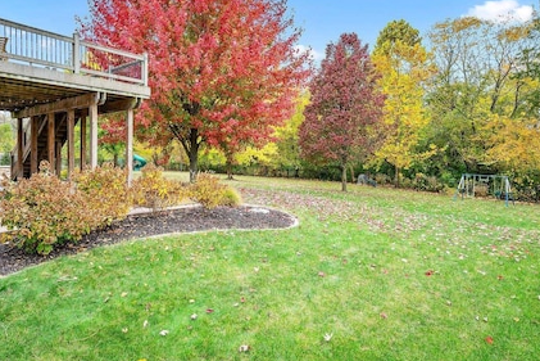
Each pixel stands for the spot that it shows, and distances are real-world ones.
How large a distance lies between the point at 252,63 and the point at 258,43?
25.7 inches

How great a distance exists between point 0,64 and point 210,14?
5.72 m

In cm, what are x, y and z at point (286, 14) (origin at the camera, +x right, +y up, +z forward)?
(47, 512, 1064)

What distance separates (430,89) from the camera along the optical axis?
67.6 ft

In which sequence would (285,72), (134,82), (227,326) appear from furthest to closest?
1. (285,72)
2. (134,82)
3. (227,326)

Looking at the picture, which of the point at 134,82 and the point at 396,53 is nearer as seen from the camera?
the point at 134,82

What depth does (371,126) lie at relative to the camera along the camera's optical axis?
15514mm

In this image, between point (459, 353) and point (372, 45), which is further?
point (372, 45)

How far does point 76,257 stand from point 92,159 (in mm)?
3672

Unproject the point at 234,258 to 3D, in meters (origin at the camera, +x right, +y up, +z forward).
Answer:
(-0.56, -1.14, 5.21)

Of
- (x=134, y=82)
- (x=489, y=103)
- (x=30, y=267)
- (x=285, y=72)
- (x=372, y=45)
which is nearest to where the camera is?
(x=30, y=267)

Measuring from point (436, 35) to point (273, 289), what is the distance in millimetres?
19934

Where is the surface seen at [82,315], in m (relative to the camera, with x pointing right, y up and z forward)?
(-1.86, -1.33, 3.32)

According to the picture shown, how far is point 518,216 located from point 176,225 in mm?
10586

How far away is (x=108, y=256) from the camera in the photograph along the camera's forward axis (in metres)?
4.79

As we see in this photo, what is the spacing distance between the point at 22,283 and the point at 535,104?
64.6 feet

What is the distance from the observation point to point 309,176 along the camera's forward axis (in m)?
25.9

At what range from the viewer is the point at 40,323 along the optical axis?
10.2 feet

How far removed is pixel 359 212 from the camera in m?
10.5

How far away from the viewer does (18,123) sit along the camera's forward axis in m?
12.0

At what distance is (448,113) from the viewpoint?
19061 mm

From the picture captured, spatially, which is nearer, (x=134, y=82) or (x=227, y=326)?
(x=227, y=326)

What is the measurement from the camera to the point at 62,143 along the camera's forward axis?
12458 millimetres
